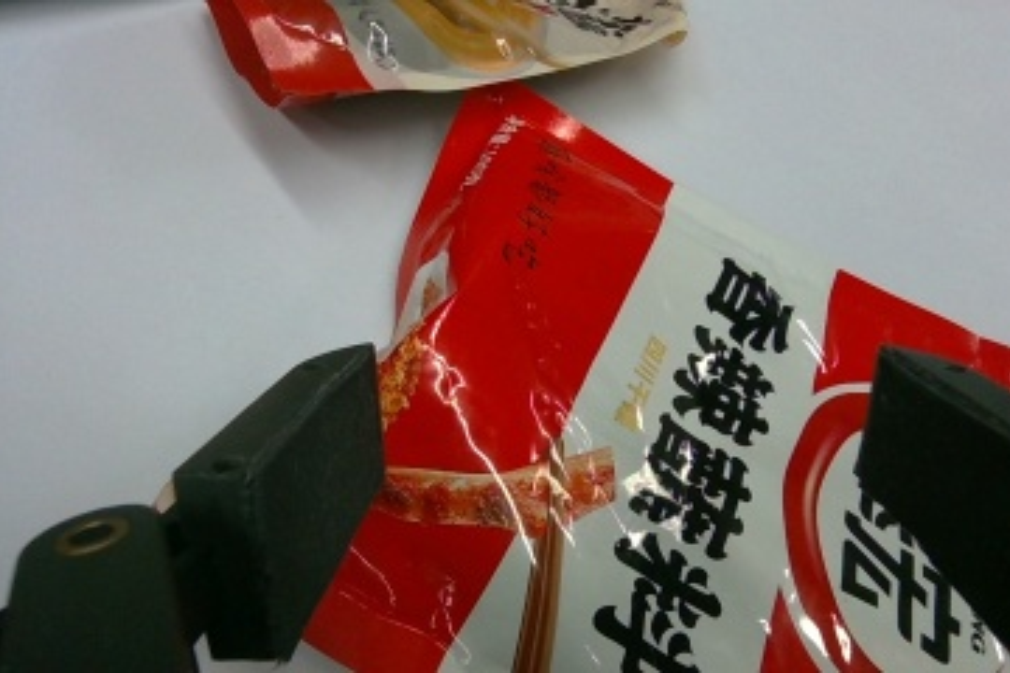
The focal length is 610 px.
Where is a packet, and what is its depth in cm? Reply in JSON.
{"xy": [315, 49], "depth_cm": 15.2}
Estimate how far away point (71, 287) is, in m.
0.136
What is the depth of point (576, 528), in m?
0.118
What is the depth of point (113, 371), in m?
0.129
